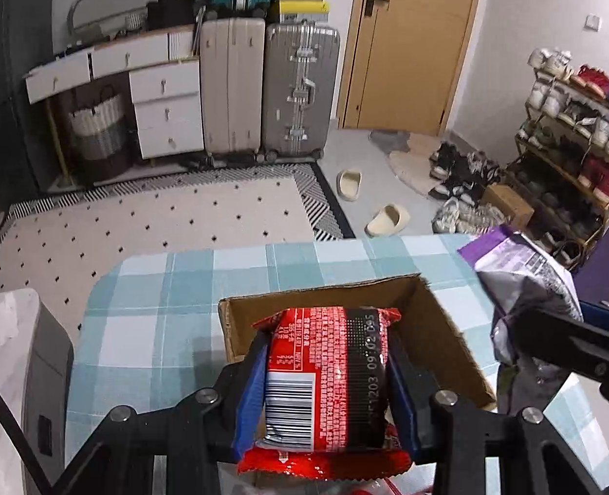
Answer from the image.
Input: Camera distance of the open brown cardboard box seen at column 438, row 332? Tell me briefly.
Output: Somewhere near 30.7 cm.
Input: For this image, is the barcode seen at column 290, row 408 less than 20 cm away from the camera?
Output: Yes
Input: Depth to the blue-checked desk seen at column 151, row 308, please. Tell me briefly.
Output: Close to 42.4 cm.
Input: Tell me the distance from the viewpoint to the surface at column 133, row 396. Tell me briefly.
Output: 31.7 cm, roughly.
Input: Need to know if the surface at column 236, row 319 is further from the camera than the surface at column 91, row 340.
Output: No
